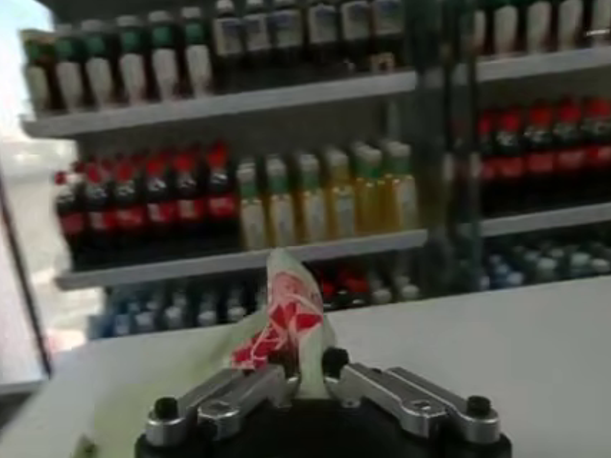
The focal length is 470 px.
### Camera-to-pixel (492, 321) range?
53.4 centimetres

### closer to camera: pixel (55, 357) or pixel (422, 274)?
Pixel (422, 274)

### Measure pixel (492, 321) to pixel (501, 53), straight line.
80.9 centimetres

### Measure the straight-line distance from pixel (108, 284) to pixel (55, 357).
89.0 centimetres

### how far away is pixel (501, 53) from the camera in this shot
111.9 centimetres

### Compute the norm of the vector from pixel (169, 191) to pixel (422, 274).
65.2 centimetres

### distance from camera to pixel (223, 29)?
103.5 centimetres

